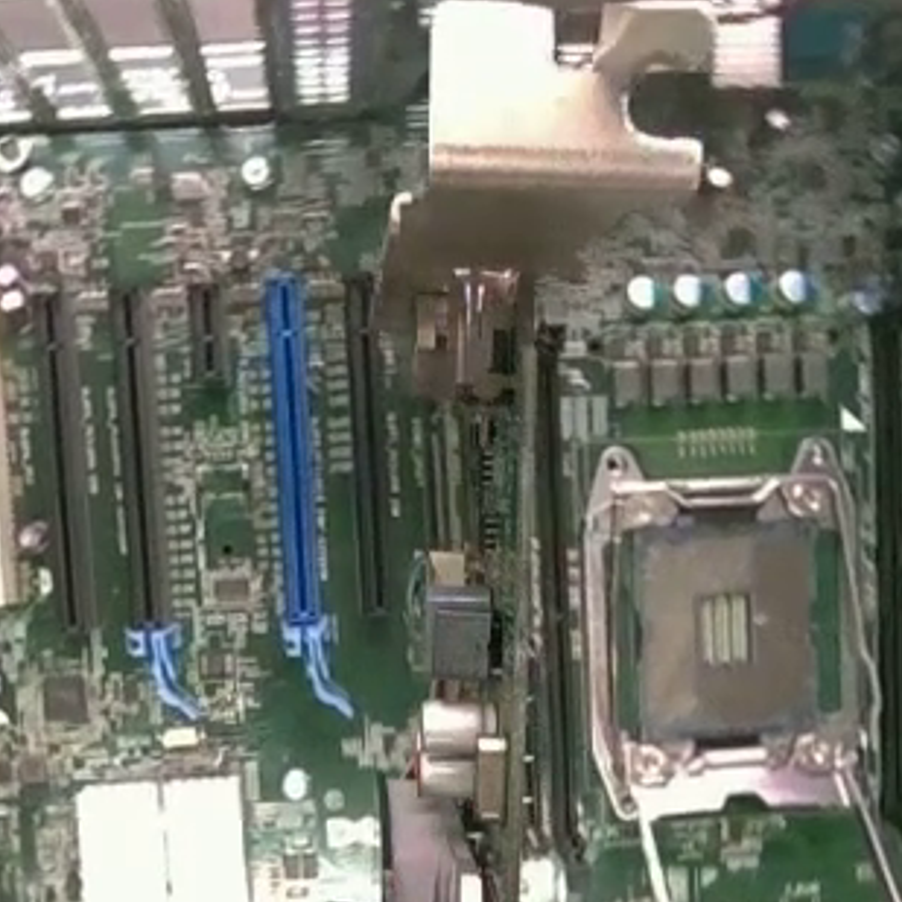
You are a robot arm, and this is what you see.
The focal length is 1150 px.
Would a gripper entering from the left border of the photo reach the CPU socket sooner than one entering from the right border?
no
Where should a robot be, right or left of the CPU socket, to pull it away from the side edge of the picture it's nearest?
left
